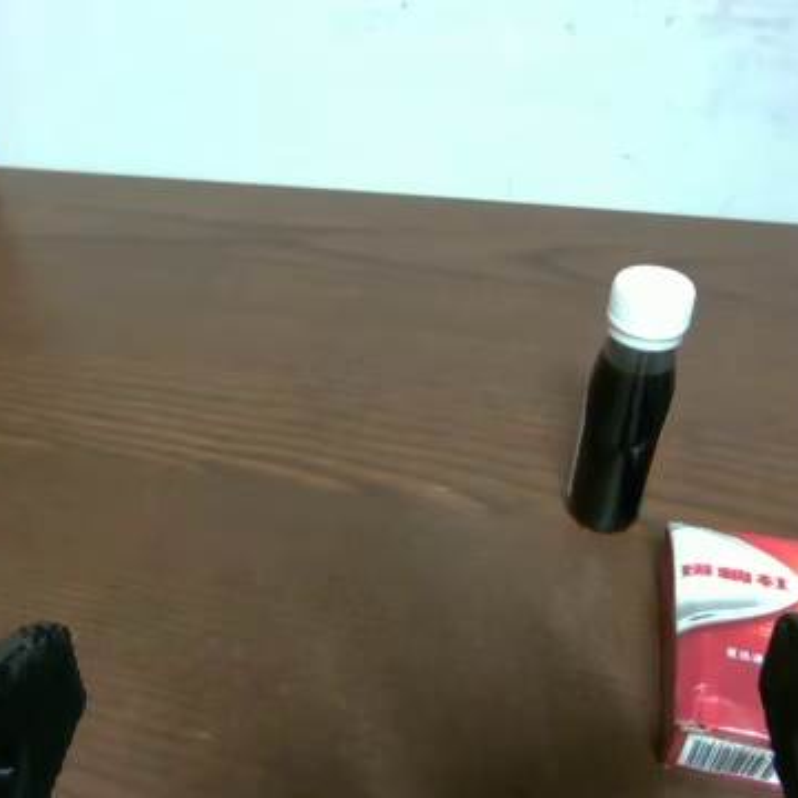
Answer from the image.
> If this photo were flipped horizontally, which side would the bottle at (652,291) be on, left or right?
left
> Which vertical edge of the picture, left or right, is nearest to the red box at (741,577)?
right
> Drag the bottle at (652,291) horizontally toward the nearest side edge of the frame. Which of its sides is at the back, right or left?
left
